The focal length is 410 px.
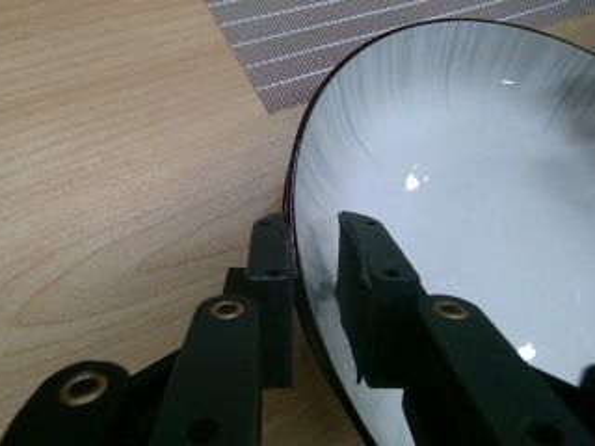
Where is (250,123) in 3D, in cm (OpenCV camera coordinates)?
(-2.0, -4.2, 16.8)

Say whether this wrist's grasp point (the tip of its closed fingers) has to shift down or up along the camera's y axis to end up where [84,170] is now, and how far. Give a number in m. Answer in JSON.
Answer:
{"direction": "up", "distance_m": 0.027}

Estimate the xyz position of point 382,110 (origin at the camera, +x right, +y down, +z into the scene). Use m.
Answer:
(0.032, -0.042, 0.154)

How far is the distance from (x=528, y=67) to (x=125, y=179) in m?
0.170

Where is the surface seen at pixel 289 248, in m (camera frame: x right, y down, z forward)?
(-0.002, 0.006, 0.091)

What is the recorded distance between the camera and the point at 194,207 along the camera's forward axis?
149 mm

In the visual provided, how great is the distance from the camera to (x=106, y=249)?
5.32 inches

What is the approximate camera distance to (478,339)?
0.063 meters

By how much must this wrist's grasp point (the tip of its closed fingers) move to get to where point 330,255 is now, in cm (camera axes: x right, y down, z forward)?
(0.6, 0.2, 1.1)

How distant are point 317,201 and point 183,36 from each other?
0.353 feet

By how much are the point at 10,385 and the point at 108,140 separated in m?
0.088

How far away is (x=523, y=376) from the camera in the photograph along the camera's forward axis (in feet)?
0.176

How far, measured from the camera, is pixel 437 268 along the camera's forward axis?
0.519 feet

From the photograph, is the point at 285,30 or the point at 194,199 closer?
the point at 194,199

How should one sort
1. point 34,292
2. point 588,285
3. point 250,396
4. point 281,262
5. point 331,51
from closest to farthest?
point 250,396 < point 281,262 < point 34,292 < point 588,285 < point 331,51

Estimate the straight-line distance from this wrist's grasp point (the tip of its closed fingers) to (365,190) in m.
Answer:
0.047

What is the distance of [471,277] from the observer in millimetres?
161

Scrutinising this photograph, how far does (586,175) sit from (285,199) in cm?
15.5

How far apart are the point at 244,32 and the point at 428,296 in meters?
0.157

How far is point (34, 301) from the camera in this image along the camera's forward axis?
124 mm

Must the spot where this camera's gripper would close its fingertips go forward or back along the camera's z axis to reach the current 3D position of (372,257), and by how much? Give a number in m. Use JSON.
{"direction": "back", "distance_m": 0.031}

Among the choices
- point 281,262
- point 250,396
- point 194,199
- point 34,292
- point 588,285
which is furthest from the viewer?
point 588,285

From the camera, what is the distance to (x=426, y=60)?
0.518 feet

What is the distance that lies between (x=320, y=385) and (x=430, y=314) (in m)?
0.079

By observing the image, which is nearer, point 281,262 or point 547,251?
point 281,262

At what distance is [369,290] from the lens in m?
0.076

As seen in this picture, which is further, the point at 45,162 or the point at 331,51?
the point at 331,51
